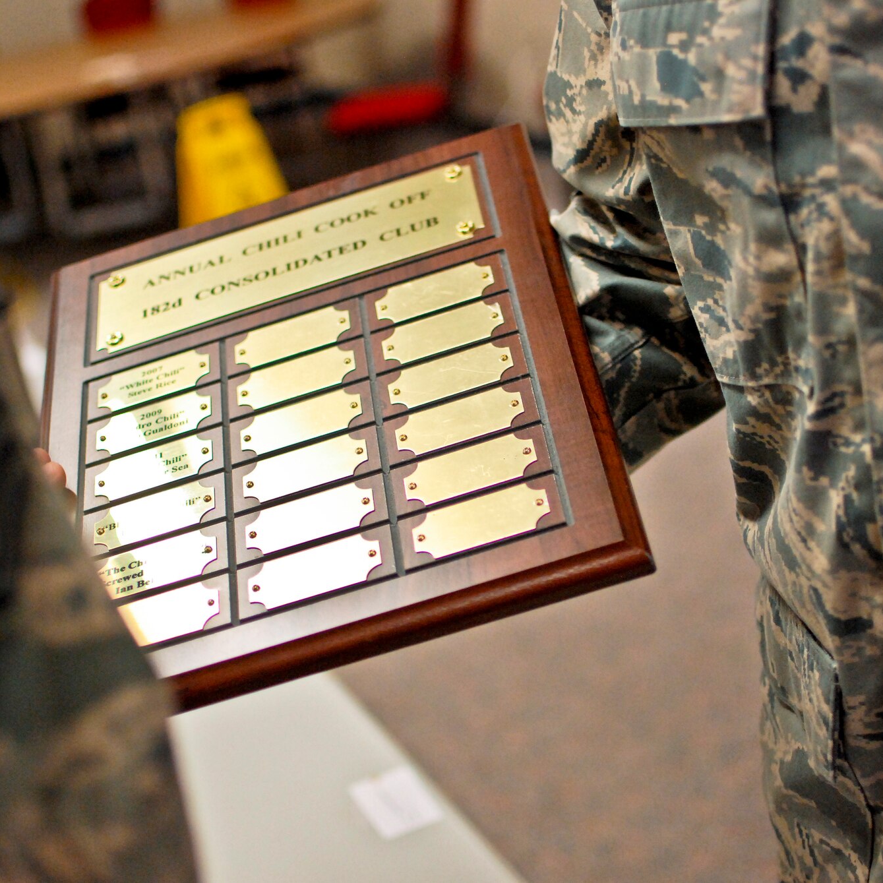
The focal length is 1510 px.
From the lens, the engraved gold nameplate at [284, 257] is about 0.761m away.
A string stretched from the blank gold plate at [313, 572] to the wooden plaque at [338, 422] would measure 0.082m.
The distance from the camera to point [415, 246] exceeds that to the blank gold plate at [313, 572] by 0.104m.
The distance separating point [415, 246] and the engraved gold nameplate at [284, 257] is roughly 0.071m.
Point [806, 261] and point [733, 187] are 0.042m apart.
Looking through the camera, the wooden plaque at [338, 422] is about 0.685m away.
